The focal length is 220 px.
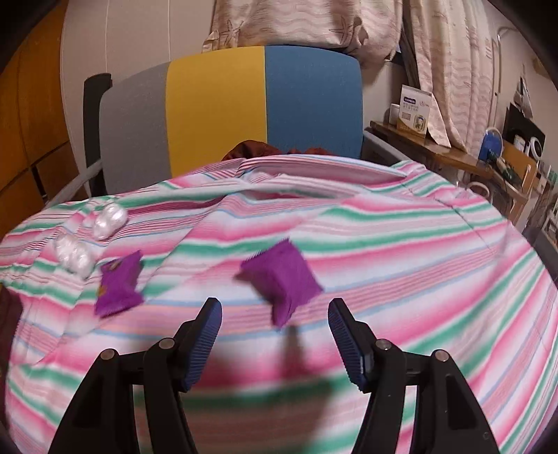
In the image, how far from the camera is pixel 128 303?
0.148 m

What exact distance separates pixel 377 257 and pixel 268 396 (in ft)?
0.572

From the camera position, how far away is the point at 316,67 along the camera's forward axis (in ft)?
1.901

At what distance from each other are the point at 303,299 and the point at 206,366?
9.4 centimetres

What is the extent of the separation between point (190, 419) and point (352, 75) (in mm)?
982

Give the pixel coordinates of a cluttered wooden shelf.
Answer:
(453, 153)

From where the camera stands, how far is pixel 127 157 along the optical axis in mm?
686

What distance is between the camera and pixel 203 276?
0.591ft

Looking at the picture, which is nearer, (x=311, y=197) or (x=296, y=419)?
(x=296, y=419)

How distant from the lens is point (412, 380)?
0.058 meters

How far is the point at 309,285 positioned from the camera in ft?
0.557

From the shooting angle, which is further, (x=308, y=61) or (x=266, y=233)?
(x=308, y=61)

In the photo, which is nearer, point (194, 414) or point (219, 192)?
point (194, 414)

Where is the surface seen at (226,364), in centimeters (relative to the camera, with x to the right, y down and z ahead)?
(-3.4, 8.7, 13.5)

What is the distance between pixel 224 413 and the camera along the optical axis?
0.106 meters

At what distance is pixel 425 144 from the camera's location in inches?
24.93

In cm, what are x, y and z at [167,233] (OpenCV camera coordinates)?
(-13.0, -1.3, 23.9)

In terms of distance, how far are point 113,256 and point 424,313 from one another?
13.59 inches
